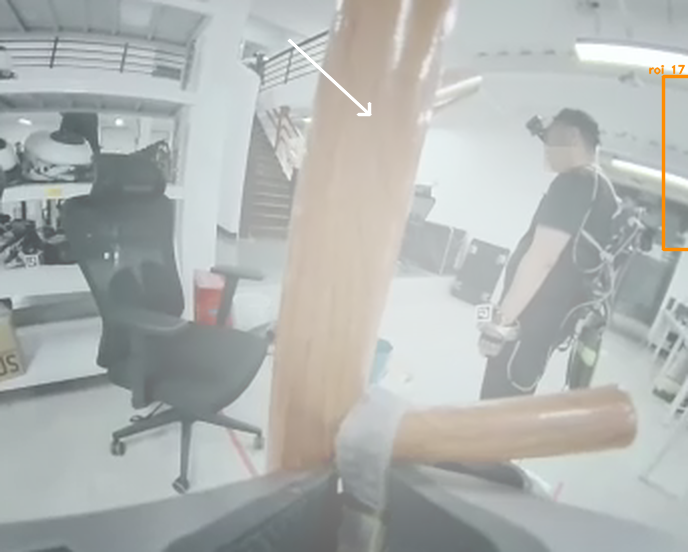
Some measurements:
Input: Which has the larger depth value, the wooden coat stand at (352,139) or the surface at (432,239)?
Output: The surface at (432,239), by depth.
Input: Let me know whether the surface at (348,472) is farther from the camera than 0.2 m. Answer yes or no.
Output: no
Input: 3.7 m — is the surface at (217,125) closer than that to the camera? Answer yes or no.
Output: yes
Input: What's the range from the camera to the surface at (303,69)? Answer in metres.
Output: It's 5.03 m away.
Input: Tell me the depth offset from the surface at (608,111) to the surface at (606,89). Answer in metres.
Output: Estimated -0.37 m.
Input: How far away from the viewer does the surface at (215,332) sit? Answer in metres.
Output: That's 1.29 m.
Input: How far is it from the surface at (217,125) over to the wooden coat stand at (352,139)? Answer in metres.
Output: Roughly 1.93 m.
